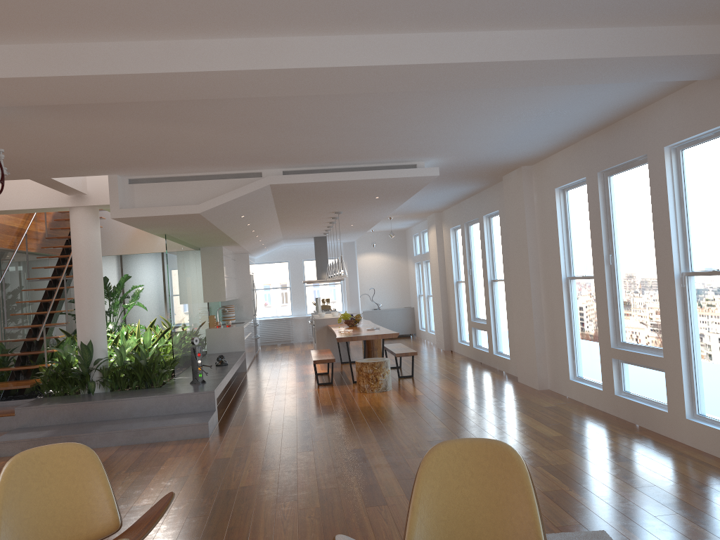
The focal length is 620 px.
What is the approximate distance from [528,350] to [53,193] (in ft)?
19.7

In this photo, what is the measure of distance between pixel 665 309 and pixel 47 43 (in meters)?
4.70

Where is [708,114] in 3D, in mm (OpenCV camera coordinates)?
(2433, -1088, 4354)

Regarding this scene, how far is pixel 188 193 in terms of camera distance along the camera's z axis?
257 inches

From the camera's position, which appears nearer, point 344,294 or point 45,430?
point 45,430

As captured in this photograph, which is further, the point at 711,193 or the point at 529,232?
the point at 529,232

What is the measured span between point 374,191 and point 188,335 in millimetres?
3829

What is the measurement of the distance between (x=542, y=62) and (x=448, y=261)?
839cm

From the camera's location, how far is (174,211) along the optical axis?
6.37 metres

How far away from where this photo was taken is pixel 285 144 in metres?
5.52

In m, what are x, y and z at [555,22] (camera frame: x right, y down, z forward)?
(1.08, -1.37, 3.45)

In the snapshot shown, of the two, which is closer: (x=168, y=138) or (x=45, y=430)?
(x=168, y=138)

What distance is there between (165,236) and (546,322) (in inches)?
196

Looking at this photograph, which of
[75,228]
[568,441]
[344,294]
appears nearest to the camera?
[568,441]

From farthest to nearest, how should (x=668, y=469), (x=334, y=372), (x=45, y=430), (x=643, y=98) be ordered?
1. (x=334, y=372)
2. (x=45, y=430)
3. (x=643, y=98)
4. (x=668, y=469)

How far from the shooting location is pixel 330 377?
9689 mm

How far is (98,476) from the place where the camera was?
10.2 ft

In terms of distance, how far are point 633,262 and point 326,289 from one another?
1145 cm

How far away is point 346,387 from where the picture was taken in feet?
28.6

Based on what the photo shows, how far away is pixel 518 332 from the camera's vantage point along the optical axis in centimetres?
804

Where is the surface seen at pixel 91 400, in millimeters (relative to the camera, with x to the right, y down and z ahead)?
(-2926, 1419, 6784)

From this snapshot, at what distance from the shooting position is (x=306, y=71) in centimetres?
345

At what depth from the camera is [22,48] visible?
3236 mm
